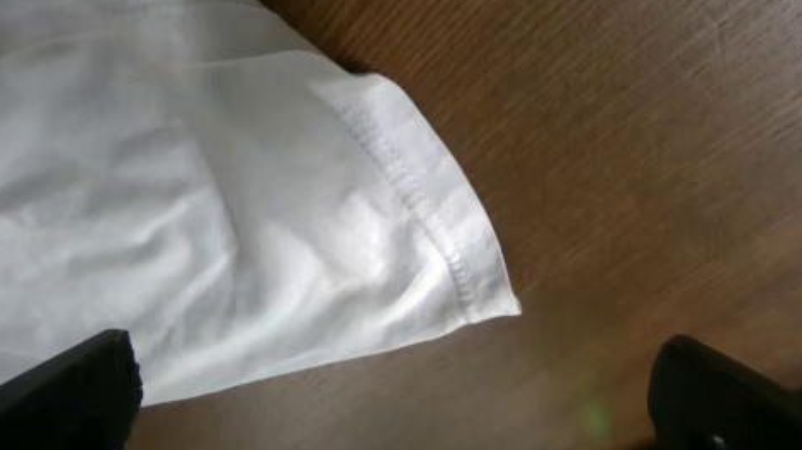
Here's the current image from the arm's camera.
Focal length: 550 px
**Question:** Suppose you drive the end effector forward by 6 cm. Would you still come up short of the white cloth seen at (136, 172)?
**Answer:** yes

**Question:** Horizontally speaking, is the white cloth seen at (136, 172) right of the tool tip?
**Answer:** no

